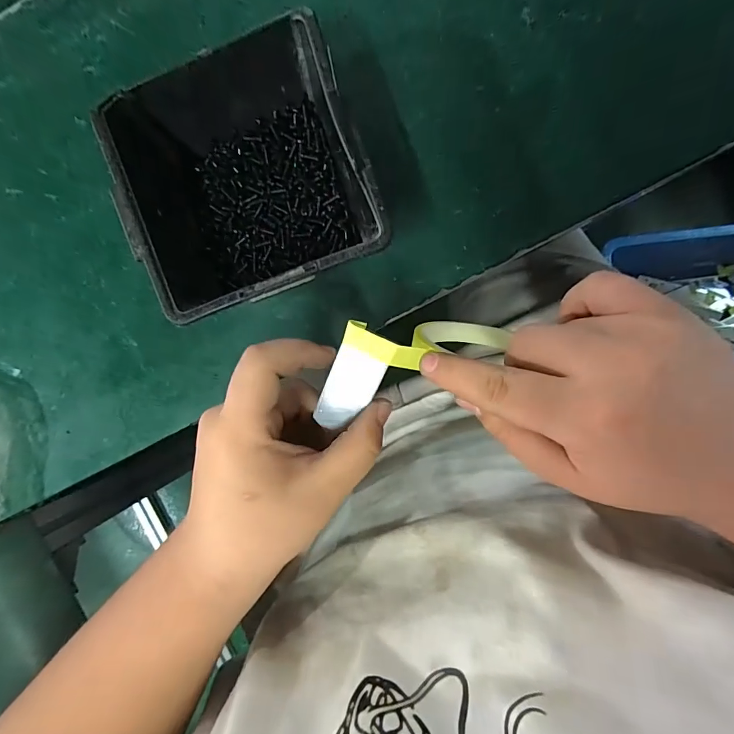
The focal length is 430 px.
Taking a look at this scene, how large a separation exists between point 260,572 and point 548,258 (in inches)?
17.15

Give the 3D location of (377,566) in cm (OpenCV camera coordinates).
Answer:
(0.6, 11.9, 24.8)

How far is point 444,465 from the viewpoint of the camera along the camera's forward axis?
0.949 ft

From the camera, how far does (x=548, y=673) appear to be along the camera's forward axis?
17.2 cm

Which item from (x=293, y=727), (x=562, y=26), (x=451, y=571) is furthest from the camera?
(x=562, y=26)

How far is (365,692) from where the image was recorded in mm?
185

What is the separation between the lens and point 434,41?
0.260 metres

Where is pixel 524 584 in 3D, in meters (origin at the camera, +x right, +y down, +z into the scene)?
(0.076, 0.105, 0.203)

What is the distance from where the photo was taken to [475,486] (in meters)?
0.270

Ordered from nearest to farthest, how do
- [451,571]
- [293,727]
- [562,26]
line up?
[293,727]
[451,571]
[562,26]

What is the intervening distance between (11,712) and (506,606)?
10.67 inches

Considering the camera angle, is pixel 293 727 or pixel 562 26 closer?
pixel 293 727

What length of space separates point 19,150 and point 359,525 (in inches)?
12.88

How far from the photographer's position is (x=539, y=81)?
260mm

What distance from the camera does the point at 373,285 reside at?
0.265 meters

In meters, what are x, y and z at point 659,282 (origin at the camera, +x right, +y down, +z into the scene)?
(0.636, -0.181, 0.951)

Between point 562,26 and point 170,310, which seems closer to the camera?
point 170,310

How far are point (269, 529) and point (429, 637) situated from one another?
9.4 cm

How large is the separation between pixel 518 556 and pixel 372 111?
261 mm

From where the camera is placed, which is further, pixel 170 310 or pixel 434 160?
pixel 434 160

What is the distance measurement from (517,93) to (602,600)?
27.6cm

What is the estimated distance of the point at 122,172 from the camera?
8.12 inches

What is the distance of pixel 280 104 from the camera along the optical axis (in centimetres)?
25.0
